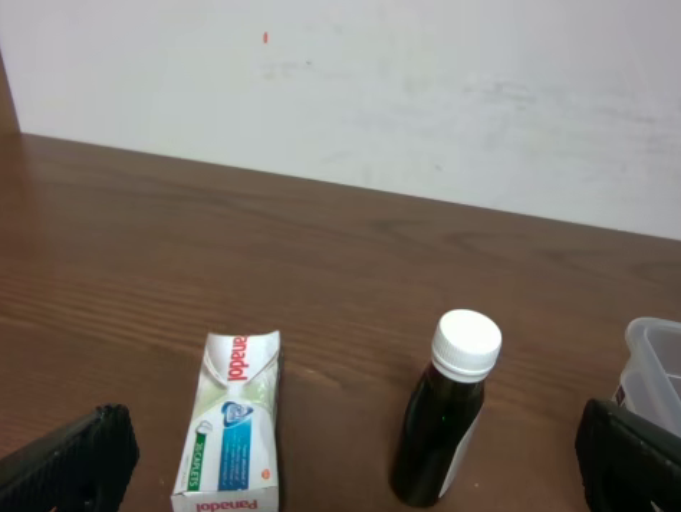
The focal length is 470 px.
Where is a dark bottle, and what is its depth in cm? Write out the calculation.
Location: (446, 403)
Edge pixels: (411, 396), (475, 421)
Apparent size = √((475 - 411)² + (421 - 396)²) = 69 px
Real size ≈ 3.3 cm
Depth = focal length × real size / apparent size = 470 × 3.3 / 69 = 22.5 cm
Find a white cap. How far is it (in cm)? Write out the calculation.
Location: (467, 335)
Edge pixels: (454, 380), (477, 312)
Apparent size = √((477 - 454)² + (380 - 312)²) = 72 px
Real size ≈ 3.5 cm
Depth = focal length × real size / apparent size = 470 × 3.5 / 72 = 22.8 cm
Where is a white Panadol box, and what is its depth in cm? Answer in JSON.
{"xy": [229, 466], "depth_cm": 23.3}
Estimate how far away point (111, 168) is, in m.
0.613
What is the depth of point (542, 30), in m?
0.514
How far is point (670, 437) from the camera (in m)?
0.074
